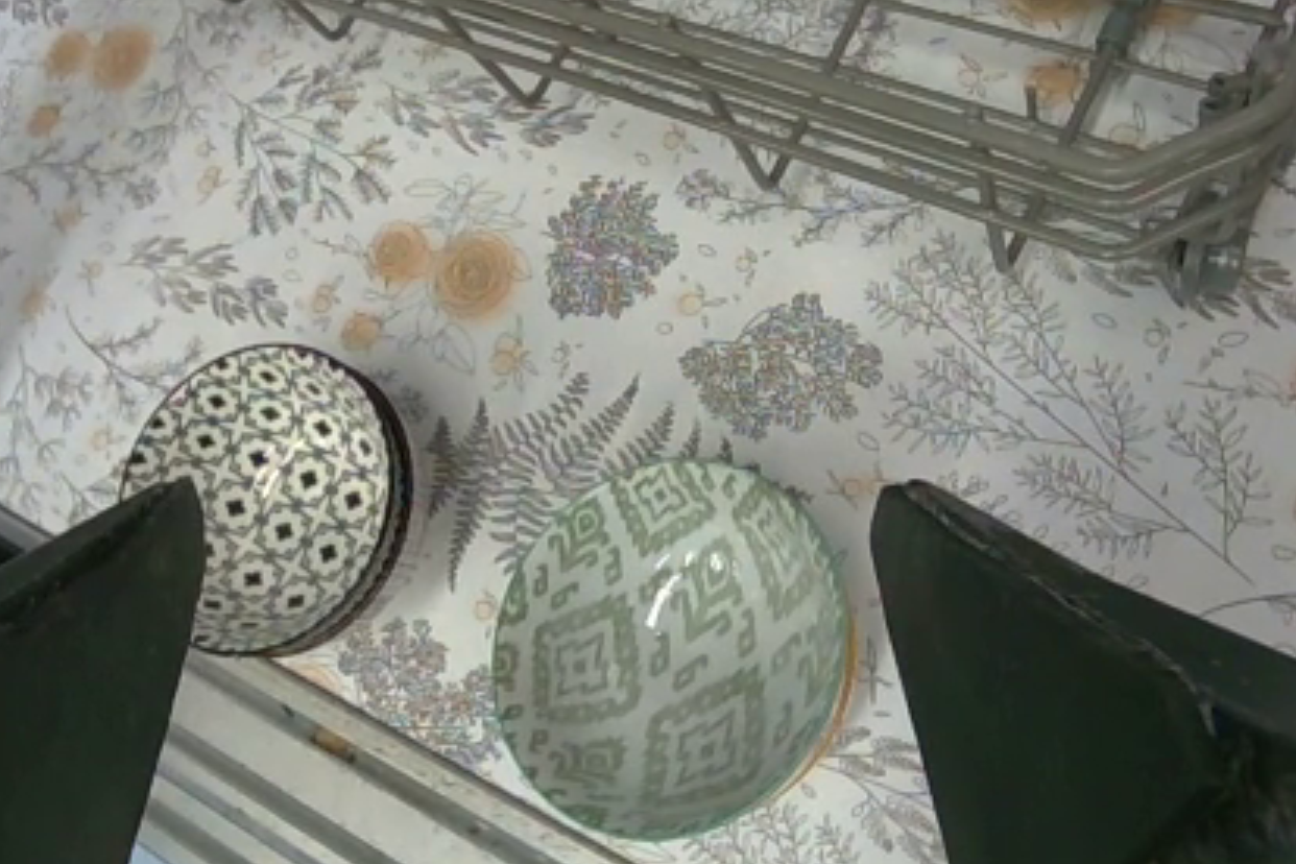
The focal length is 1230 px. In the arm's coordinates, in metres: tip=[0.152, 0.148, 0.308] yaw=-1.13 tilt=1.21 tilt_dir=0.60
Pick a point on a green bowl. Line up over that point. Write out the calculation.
Green bowl: at (674, 621)
Where the gripper would land: (856, 632)
Gap right in the image: about -0.070 m
Gap up in the image: about 0.010 m
Image right, in the arm's axes = (cos(yaw), sin(yaw)) = (cos(-1.13), sin(-1.13)) = (0.427, -0.904)
Image up, in the arm's axes = (-sin(yaw), cos(yaw)) = (0.904, 0.427)
Move = gap right * image right + gap up * image up = -0.070 * (0.427, -0.904) + 0.010 * (0.904, 0.427) = (-0.021, 0.068) m
New position = tip + move = (0.152, 0.148) + (-0.021, 0.068) = (0.131, 0.216) m
Distance to move = sqrt((-0.021)^2 + 0.068^2) = 0.071 m
Lined up before the move (within 0.02 m)? 0.071 >= 0.02, so no
